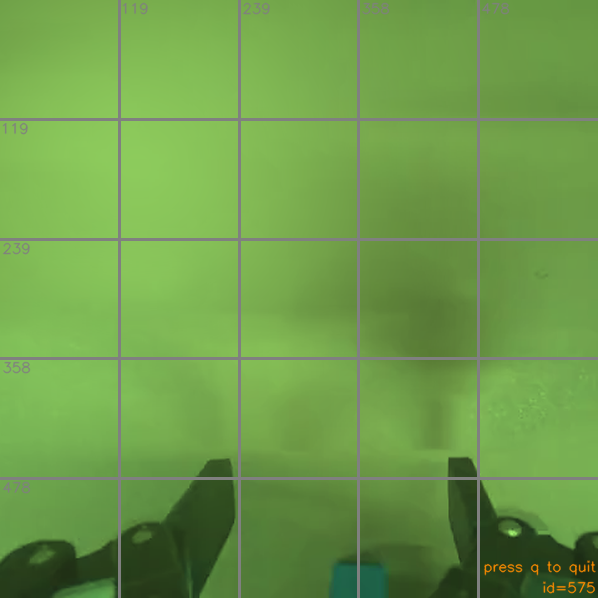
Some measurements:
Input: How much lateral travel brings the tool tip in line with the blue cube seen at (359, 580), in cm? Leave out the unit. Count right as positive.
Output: +0.5
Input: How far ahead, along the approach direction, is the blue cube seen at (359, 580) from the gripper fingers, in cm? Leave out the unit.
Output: 0.5
